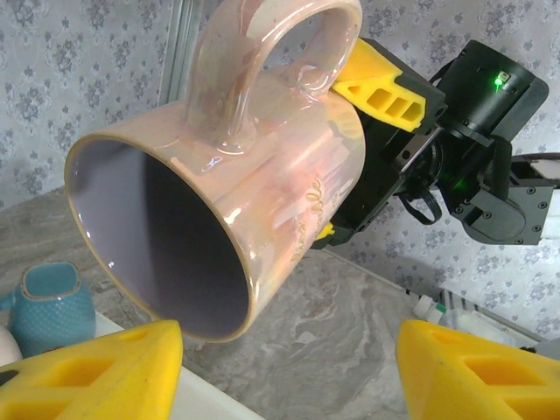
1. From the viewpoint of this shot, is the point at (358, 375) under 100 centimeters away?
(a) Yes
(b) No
(a) Yes
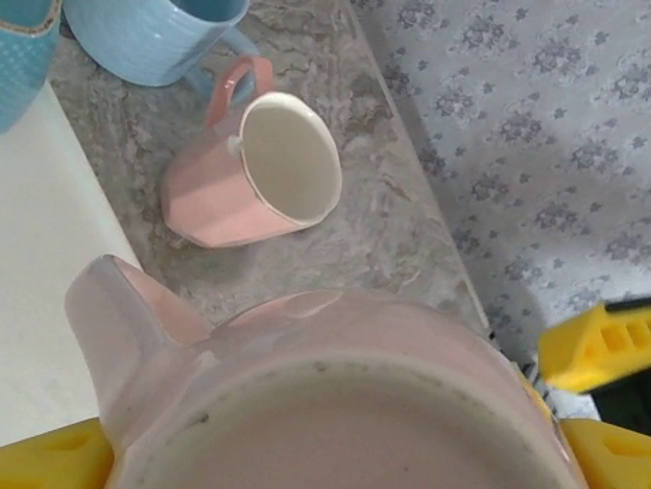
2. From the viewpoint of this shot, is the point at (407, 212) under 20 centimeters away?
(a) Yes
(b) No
(b) No
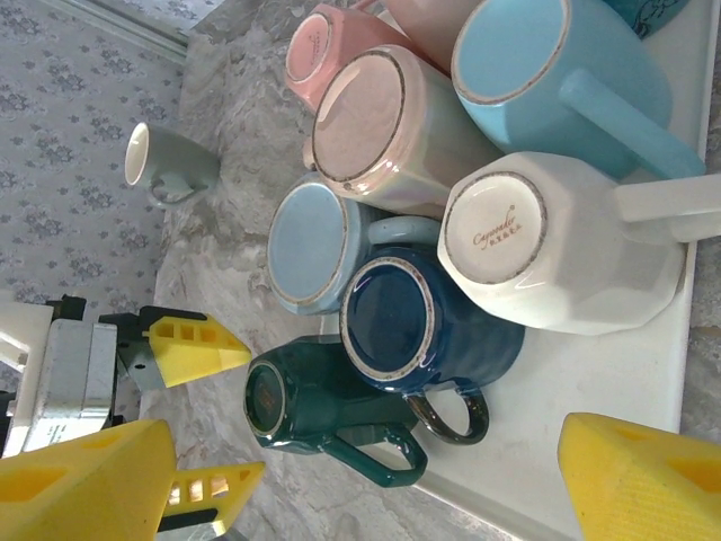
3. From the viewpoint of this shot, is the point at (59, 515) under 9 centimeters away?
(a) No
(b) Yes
(b) Yes
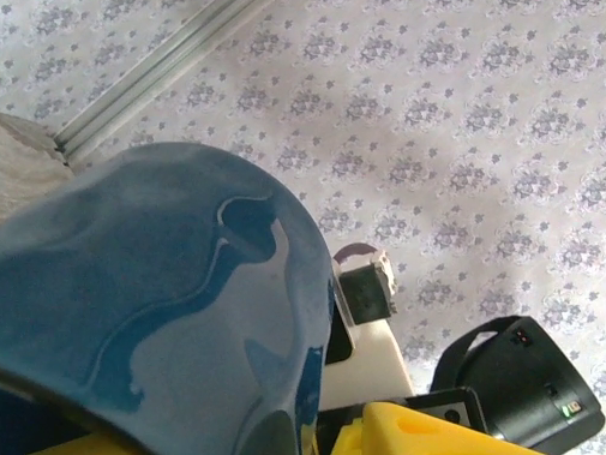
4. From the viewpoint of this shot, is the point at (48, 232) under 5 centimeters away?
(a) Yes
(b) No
(b) No
